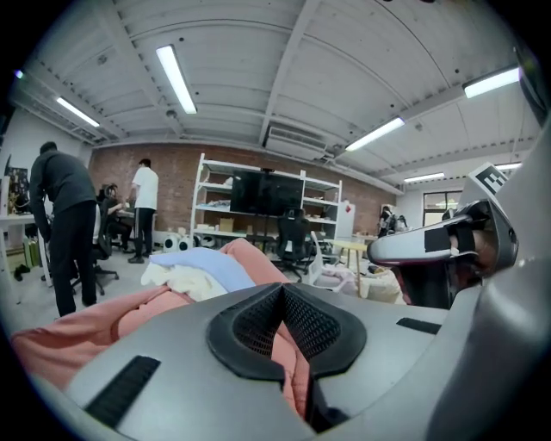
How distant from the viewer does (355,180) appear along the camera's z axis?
370.1 cm

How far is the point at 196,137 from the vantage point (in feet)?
7.941

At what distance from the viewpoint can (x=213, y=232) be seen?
83.81 inches

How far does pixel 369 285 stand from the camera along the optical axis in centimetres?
143.3

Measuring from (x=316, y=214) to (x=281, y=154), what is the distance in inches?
67.34

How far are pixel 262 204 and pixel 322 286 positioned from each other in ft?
5.047

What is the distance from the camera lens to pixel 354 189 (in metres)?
3.687

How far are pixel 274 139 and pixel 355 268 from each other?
2990 mm

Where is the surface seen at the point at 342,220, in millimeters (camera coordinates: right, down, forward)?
(1461, 4, 2887)

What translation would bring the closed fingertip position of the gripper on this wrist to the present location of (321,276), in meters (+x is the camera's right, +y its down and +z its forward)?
(0.433, 0.541, 1.172)

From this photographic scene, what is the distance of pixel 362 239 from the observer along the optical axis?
3.166 m

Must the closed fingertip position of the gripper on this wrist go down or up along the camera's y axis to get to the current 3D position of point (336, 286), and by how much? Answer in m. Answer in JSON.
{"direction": "down", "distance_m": 0.624}

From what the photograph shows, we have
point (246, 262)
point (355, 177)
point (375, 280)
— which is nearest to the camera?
point (246, 262)

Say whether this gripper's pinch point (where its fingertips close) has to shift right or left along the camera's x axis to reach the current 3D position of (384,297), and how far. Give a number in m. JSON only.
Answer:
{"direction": "right", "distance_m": 1.411}

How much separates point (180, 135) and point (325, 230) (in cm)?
426.7

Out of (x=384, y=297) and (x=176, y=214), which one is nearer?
(x=384, y=297)

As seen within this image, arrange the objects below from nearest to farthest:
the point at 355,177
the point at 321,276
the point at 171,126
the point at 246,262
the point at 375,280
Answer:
the point at 246,262
the point at 321,276
the point at 375,280
the point at 171,126
the point at 355,177

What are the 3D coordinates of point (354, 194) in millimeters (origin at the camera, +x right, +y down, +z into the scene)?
(2306, -797, 3689)

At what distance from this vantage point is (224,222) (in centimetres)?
219.3

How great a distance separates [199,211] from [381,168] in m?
5.119

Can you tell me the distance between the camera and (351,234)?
299.5cm

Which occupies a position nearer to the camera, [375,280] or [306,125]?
[375,280]

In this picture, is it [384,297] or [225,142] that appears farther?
[225,142]

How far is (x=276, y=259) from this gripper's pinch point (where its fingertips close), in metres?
2.465

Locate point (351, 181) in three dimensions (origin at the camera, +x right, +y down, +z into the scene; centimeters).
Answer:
(221.9, -119.5, 365.2)

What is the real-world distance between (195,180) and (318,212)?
3075 mm

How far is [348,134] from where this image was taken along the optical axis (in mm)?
2250
